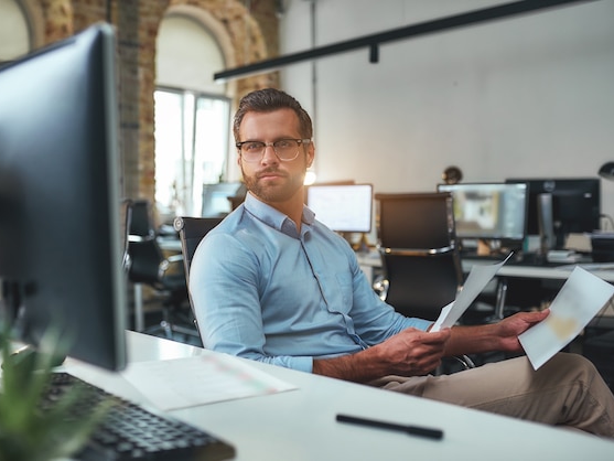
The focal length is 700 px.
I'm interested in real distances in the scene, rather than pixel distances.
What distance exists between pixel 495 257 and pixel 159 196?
4.64 m

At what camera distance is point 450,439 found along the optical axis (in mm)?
867

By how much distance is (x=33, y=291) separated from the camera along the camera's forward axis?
0.82 meters

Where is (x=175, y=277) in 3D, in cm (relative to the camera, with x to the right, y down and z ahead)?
(-106, 38, 563)

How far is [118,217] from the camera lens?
2.36 feet

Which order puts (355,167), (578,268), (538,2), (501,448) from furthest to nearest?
(355,167), (538,2), (578,268), (501,448)

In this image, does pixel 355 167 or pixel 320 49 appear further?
pixel 355 167

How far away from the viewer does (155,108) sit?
7075mm

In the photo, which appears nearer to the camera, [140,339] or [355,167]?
[140,339]

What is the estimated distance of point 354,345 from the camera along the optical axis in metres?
1.77

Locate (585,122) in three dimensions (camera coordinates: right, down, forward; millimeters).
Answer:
(2468, -951, 6182)

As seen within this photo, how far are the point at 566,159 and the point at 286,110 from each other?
5.03m

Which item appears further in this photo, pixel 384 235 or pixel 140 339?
pixel 384 235

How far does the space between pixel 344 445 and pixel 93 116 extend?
1.59ft

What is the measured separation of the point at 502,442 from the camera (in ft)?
2.79

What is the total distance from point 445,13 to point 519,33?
2.83 feet

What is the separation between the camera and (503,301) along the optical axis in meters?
3.91

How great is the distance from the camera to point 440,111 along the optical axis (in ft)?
23.6

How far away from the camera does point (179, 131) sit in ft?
26.8

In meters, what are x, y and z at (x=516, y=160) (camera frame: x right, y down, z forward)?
(1.99, -0.67, 6.63)

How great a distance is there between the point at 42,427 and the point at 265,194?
134 centimetres

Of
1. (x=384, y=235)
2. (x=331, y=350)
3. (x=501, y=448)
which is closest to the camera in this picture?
(x=501, y=448)

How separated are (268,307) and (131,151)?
5181 mm
